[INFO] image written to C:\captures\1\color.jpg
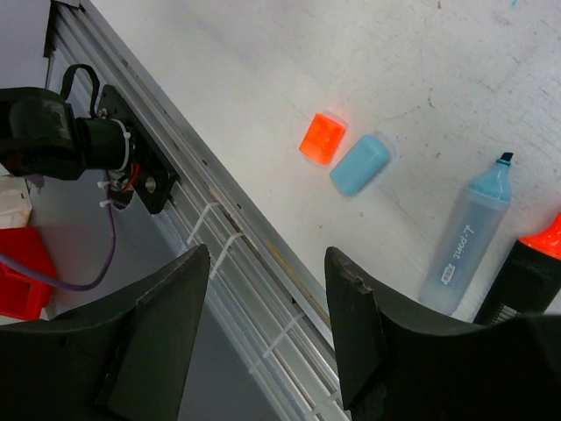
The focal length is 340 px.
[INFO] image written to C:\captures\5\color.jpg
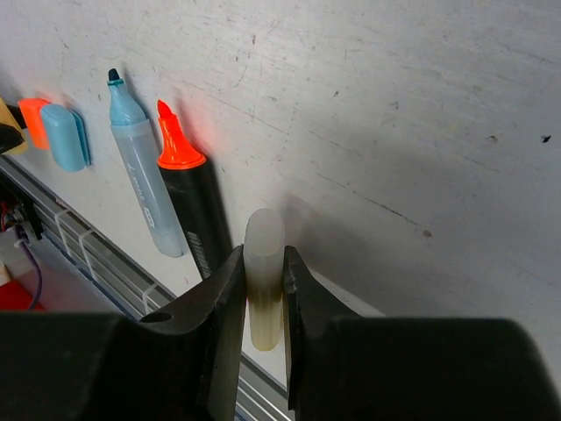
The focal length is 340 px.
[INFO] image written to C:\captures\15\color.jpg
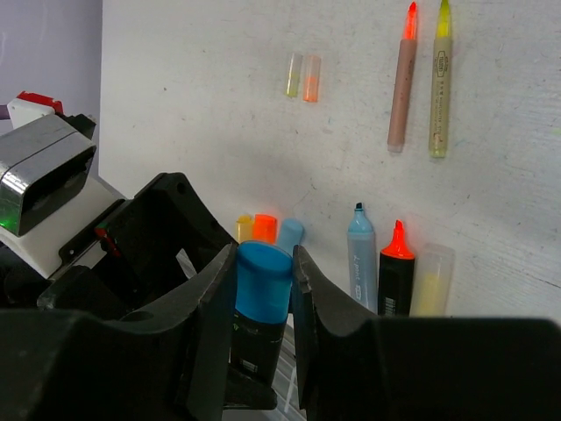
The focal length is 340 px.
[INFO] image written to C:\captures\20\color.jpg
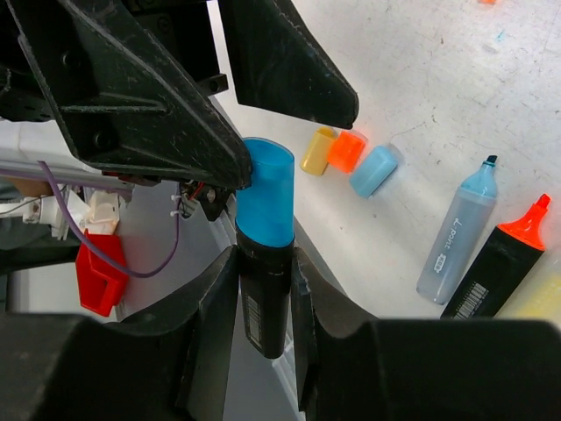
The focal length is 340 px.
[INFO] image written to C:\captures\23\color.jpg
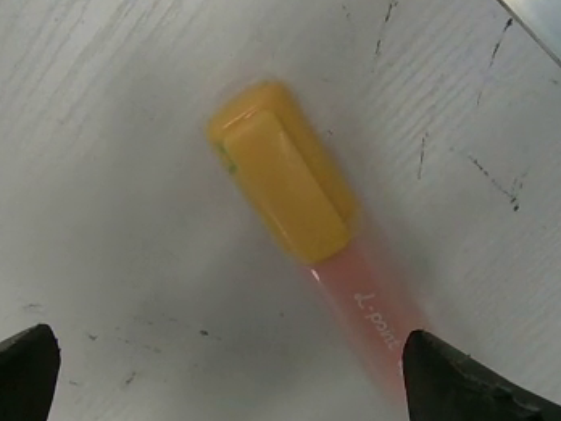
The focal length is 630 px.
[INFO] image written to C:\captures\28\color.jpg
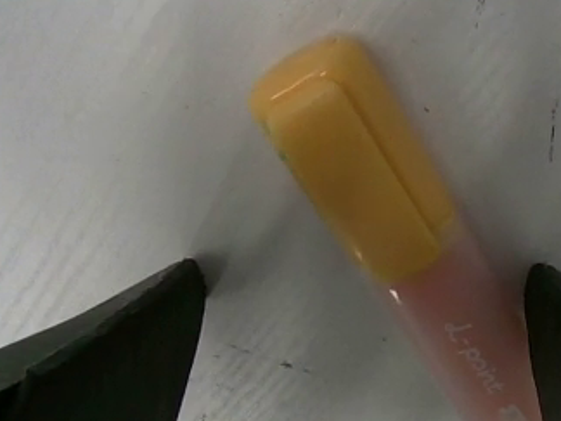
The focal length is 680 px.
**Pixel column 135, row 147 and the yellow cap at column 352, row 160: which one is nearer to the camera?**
the yellow cap at column 352, row 160

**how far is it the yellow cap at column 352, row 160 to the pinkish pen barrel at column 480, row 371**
56 mm

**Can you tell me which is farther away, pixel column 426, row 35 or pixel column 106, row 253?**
pixel column 106, row 253

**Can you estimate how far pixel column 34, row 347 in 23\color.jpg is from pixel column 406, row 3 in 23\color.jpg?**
121 mm

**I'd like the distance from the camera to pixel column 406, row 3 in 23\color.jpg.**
163 mm

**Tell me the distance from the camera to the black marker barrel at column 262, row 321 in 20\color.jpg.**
152 mm

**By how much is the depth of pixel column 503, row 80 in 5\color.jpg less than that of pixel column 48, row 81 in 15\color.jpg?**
557 mm

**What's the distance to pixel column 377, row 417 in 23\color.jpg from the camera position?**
201 mm

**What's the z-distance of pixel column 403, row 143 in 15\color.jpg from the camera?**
265 mm

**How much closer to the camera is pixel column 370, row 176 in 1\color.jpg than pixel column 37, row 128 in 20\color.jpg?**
158 mm

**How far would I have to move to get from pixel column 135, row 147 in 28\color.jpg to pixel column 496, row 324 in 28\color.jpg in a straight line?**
83 mm

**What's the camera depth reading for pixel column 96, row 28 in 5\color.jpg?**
163 mm

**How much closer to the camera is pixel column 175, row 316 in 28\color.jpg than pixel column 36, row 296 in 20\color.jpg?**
2104 mm

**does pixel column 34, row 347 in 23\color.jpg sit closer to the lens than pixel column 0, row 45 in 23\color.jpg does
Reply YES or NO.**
YES

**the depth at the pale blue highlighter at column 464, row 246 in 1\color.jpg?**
197 mm

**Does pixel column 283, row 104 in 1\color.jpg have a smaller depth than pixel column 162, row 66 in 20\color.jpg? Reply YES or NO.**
NO

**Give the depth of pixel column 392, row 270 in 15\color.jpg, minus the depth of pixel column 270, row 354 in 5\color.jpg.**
58 mm

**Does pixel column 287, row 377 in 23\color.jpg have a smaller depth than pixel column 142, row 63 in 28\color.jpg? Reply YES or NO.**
NO

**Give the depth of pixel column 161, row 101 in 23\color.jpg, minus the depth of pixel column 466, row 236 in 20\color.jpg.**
-51 mm

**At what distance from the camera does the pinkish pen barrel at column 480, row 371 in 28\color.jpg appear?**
140 mm

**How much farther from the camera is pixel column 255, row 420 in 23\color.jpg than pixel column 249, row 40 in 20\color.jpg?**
42 mm

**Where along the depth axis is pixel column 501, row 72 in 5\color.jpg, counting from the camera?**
78 mm

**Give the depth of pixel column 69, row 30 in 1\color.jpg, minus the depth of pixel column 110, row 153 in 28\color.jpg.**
407 mm

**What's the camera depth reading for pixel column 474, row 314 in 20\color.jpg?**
211 mm

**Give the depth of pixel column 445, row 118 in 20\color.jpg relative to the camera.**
246 mm

